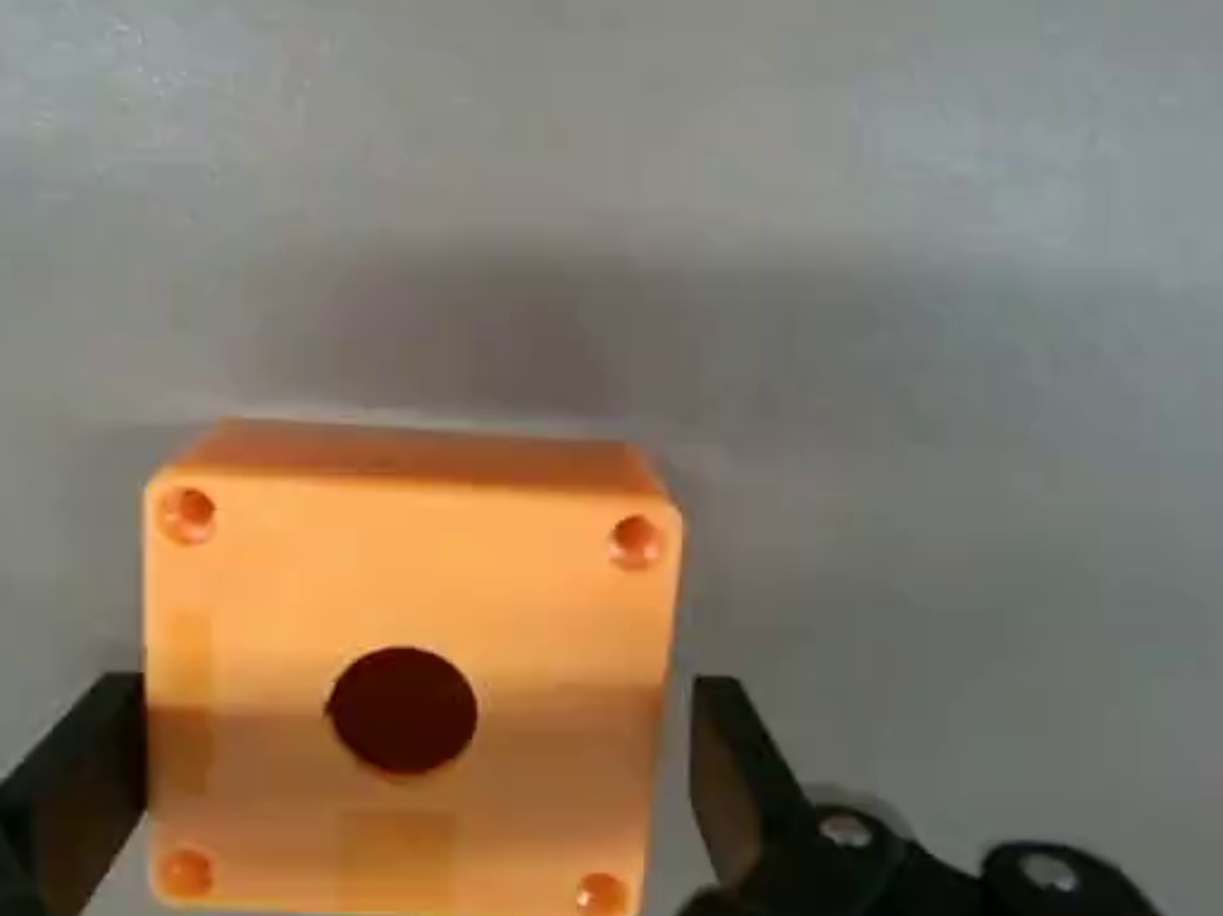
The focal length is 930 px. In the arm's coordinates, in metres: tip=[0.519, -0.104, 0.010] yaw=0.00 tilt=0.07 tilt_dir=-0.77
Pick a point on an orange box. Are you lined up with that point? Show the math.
Orange box: pixel (404, 809)
Spot straight below the gripper: (427, 690)
Offset right in the image ≈ -0.004 m
Offset up in the image ≈ -0.010 m
Image right, in the arm's axes = (cos(yaw), sin(yaw)) = (cos(0.00), sin(0.00)) = (1.000, 0.000)
Image up, in the arm's axes = (-sin(yaw), cos(yaw)) = (0.000, 1.000)
Move = offset right · image right + offset up · image up = -0.004 · (1.000, 0.000) + (-0.010) · (0.000, 1.000) = (-0.004, -0.010) m
New position = tip + move = (0.519, -0.104) + (-0.004, -0.010) = (0.515, -0.114) m
Length of the move = √((-0.004)² + (-0.010)²) = 0.011 m
Lined up (within 0.02 m)? 0.011 < 0.02, so yes
